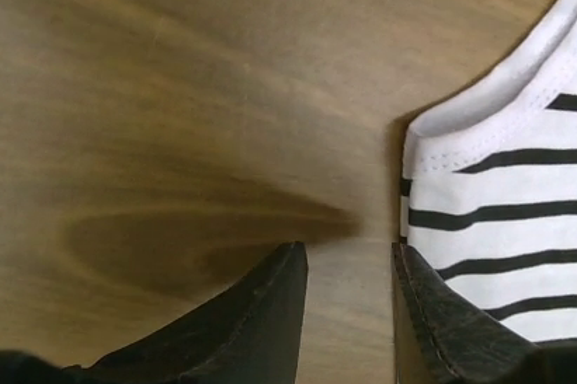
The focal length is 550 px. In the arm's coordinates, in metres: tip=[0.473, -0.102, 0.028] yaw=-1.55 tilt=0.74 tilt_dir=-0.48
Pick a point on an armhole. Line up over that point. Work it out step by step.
Armhole: pixel (459, 131)
Where the gripper would land: (334, 242)
Offset right in the picture: about 0.037 m
Offset up in the picture: about 0.031 m
Picture right, in the arm's axes = (cos(yaw), sin(yaw)) = (cos(-1.55), sin(-1.55)) = (0.021, -1.000)
Picture up, in the arm's axes = (-sin(yaw), cos(yaw)) = (1.000, 0.021)
Move = offset right * picture right + offset up * picture up = 0.037 * (0.021, -1.000) + 0.031 * (1.000, 0.021) = (0.032, -0.036) m
New position = tip + move = (0.473, -0.102) + (0.032, -0.036) = (0.505, -0.138) m
Distance to move = sqrt(0.032^2 + (-0.036)^2) = 0.048 m
Lined up before the move (within 0.02 m)? 0.048 >= 0.02, so no
